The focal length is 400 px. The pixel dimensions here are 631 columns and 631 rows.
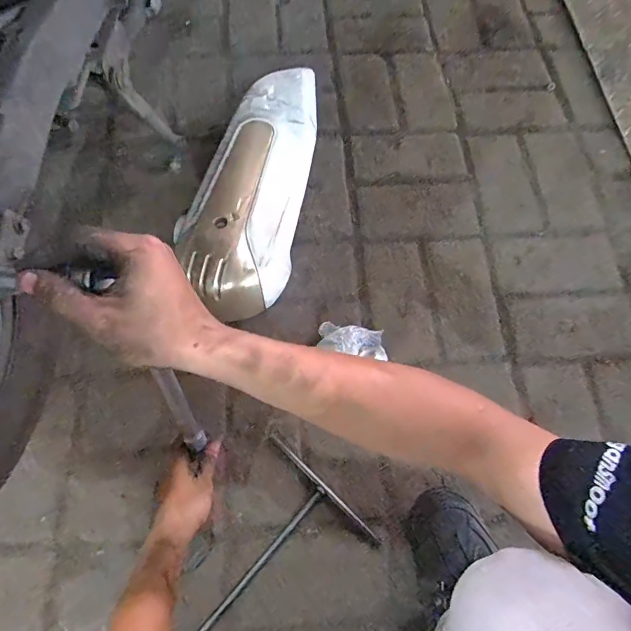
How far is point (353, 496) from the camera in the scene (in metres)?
0.535

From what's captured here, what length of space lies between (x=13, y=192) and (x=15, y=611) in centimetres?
49.6

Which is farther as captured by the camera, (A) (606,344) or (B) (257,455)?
(A) (606,344)

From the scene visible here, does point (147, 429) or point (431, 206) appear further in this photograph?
point (431, 206)

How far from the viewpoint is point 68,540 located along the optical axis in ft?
1.684

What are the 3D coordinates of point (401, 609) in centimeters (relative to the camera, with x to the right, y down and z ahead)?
(10.7, 36.5, 50.1)

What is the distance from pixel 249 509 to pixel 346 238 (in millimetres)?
429

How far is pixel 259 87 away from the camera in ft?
2.452

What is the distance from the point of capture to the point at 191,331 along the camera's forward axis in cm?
25.1

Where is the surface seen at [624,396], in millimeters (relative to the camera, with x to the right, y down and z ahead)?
(453, 119, 593)

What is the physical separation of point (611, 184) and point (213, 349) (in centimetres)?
78.8

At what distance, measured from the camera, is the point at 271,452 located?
1.804ft

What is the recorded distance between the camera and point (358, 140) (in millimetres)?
743

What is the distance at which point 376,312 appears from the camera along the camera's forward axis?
634mm

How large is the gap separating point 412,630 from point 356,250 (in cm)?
52.1

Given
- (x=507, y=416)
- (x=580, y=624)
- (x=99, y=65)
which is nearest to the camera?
(x=580, y=624)

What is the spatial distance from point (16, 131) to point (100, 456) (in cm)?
40.0

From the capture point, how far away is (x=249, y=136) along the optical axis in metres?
0.677

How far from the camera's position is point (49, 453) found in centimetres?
53.9

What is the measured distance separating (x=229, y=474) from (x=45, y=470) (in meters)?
0.241

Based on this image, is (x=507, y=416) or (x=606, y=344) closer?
(x=507, y=416)

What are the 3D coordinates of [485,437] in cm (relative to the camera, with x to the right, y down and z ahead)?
(11.5, 8.3, 27.4)

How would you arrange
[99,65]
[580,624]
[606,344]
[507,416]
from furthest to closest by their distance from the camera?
1. [606,344]
2. [99,65]
3. [507,416]
4. [580,624]
